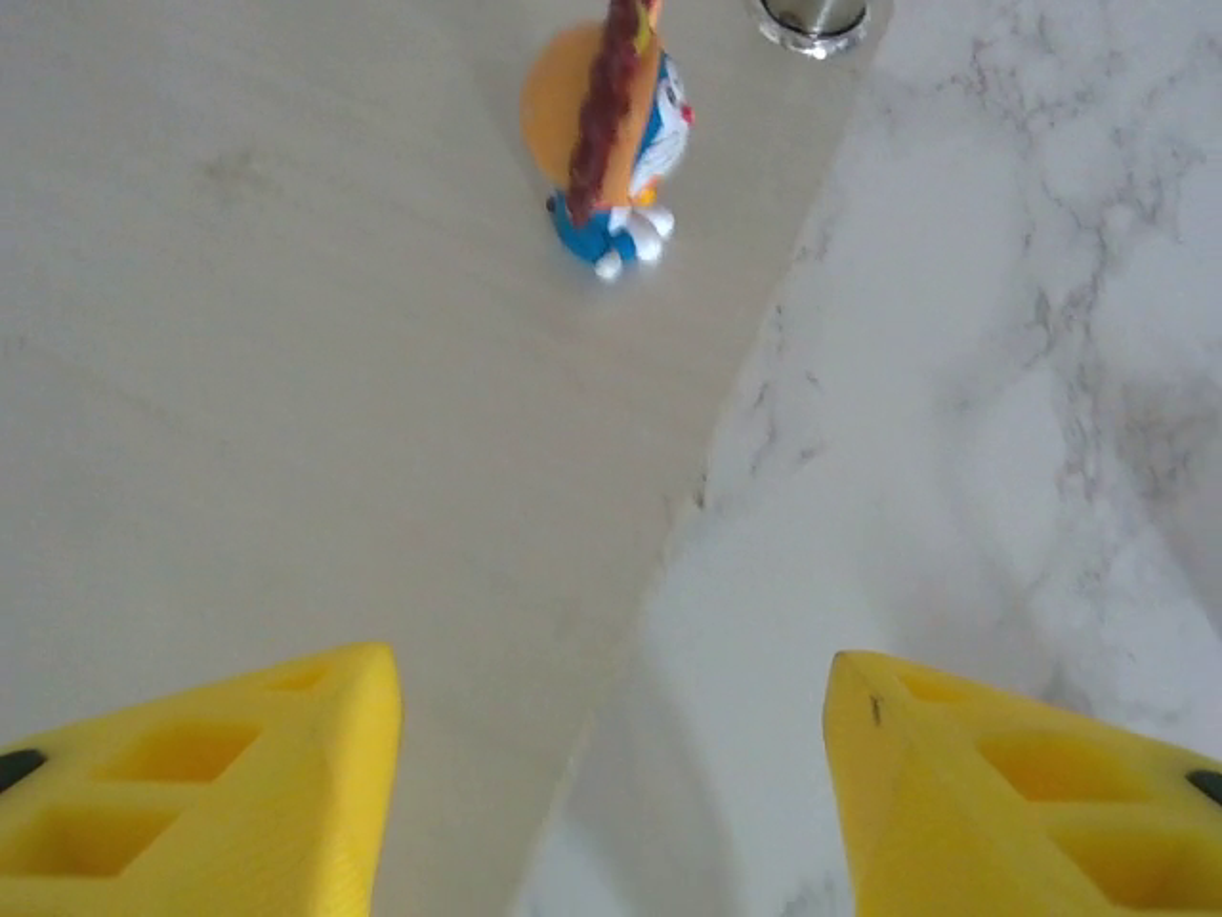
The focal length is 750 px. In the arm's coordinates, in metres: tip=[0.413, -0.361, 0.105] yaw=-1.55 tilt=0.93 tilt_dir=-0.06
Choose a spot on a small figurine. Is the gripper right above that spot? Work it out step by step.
Small figurine: pixel (604, 104)
Where the gripper would land: (600, 706)
Offset right in the picture: about -0.004 m
Offset up in the picture: about 0.081 m
Picture right, in the arm's axes = (cos(yaw), sin(yaw)) = (cos(-1.55), sin(-1.55)) = (0.021, -1.000)
Picture up, in the arm's axes = (-sin(yaw), cos(yaw)) = (1.000, 0.021)
Move = offset right * picture right + offset up * picture up = -0.004 * (0.021, -1.000) + 0.081 * (1.000, 0.021) = (0.081, 0.006) m
Target = tip + move = (0.413, -0.361) + (0.081, 0.006) = (0.494, -0.355) m
Distance to move = sqrt(0.081^2 + 0.006^2) = 0.081 m
Lined up (within 0.02 m)? 0.081 >= 0.02, so no
